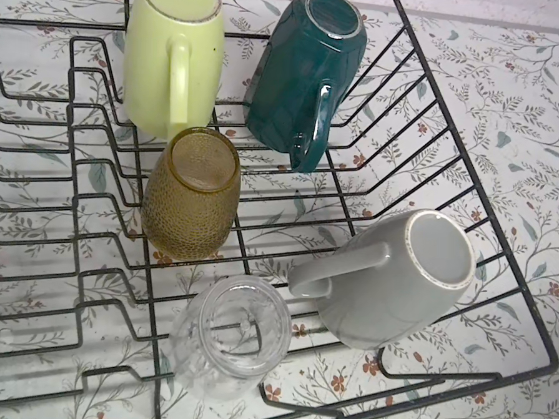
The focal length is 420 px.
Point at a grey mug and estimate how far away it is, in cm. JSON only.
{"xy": [393, 280], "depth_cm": 26.9}
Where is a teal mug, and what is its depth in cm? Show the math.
Pixel: (306, 72)
Edges: (260, 60), (346, 95)
Size in pixels = sqrt((346 - 260)^2 + (95 - 60)^2) = 93 px
Physical size: about 7.6 cm
Depth = focal length * physical size / size in pixels = 420 * 7.6 / 93 = 34.3 cm
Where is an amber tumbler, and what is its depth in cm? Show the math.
Pixel: (192, 195)
Edges: (179, 260), (205, 127)
Size in pixels = sqrt((205 - 179)^2 + (260 - 127)^2) = 136 px
Physical size: about 9.5 cm
Depth = focal length * physical size / size in pixels = 420 * 9.5 / 136 = 29.3 cm
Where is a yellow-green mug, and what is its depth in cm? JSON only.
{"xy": [173, 52], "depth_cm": 29.5}
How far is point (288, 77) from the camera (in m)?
0.334
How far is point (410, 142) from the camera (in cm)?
48.8
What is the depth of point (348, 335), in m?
0.323
